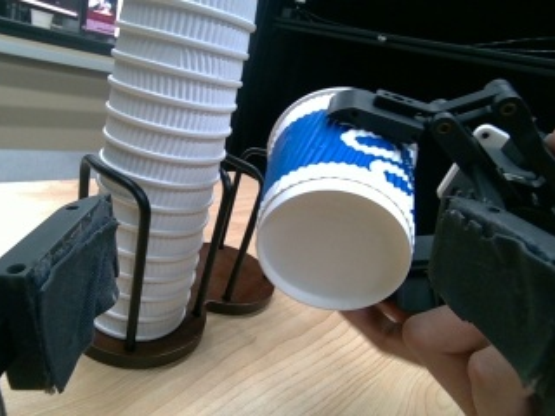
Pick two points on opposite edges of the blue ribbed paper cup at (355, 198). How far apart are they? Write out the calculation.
Actual span ≈ 5.4 cm
Edge pixels: (263, 197), (412, 200)
Apparent span = √((412 − 263)² + (200 − 197)²) = 149 px
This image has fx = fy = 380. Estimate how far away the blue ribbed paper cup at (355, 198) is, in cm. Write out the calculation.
Distance = focal length × actual span ÷ apparent span = 380 × 5.4 ÷ 149 = 13.8 cm
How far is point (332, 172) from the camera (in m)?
0.13
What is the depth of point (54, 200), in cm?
44.6
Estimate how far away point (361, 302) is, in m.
0.15
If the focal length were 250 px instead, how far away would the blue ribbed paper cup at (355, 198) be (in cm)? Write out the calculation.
Distance = focal length × actual span ÷ apparent span = 250 × 5.4 ÷ 149 = 9.1 cm
